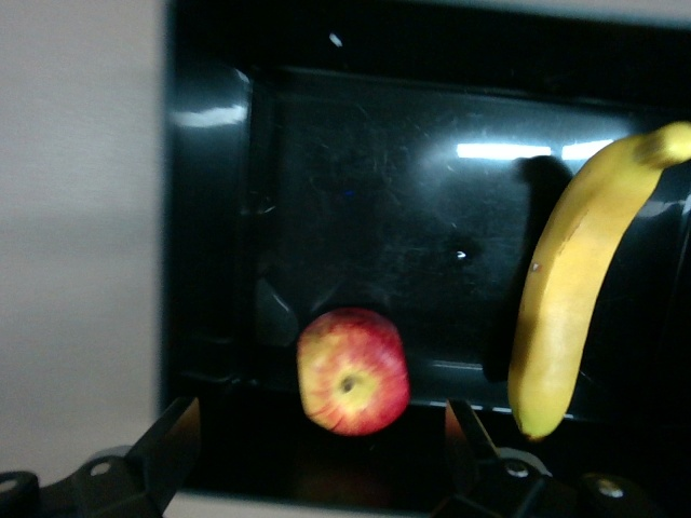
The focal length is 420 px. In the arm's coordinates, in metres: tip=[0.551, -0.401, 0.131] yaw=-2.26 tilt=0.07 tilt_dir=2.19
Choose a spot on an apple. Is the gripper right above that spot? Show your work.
Apple: pixel (352, 370)
Spot straight below the gripper: (331, 361)
Offset right in the image ≈ 0.012 m
Offset up in the image ≈ -0.005 m
Image right, in the arm's axes = (cos(yaw), sin(yaw)) = (cos(-2.26), sin(-2.26)) = (-0.636, -0.772)
Image up, in the arm's axes = (-sin(yaw), cos(yaw)) = (0.772, -0.636)
Move = offset right * image right + offset up * image up = 0.012 * (-0.636, -0.772) + (-0.005) * (0.772, -0.636) = (-0.011, -0.006) m
New position = tip + move = (0.551, -0.401) + (-0.011, -0.006) = (0.540, -0.407) m
Distance to move = sqrt((-0.011)^2 + (-0.006)^2) = 0.013 m
Lined up (within 0.02 m)? 0.013 < 0.02, so yes
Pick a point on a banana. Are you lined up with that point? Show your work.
Banana: pixel (572, 292)
Spot straight below the gripper: (331, 361)
Offset right in the image ≈ 0.142 m
Offset up in the image ≈ 0.029 m
Image right, in the arm's axes = (cos(yaw), sin(yaw)) = (cos(-2.26), sin(-2.26)) = (-0.636, -0.772)
Image up, in the arm's axes = (-sin(yaw), cos(yaw)) = (0.772, -0.636)
Move = offset right * image right + offset up * image up = 0.142 * (-0.636, -0.772) + 0.029 * (0.772, -0.636) = (-0.068, -0.128) m
New position = tip + move = (0.551, -0.401) + (-0.068, -0.128) = (0.483, -0.529) m
Distance to move = sqrt((-0.068)^2 + (-0.128)^2) = 0.145 m
Lined up (within 0.02 m)? 0.145 >= 0.02, so no
